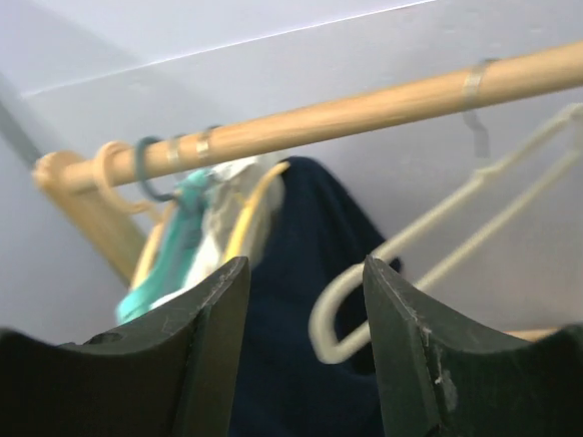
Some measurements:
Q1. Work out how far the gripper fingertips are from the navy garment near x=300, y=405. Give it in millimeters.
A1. 262 millimeters

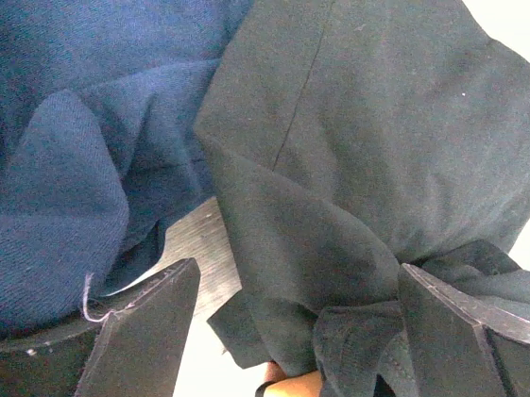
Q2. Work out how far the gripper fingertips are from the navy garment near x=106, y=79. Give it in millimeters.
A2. 111 millimeters

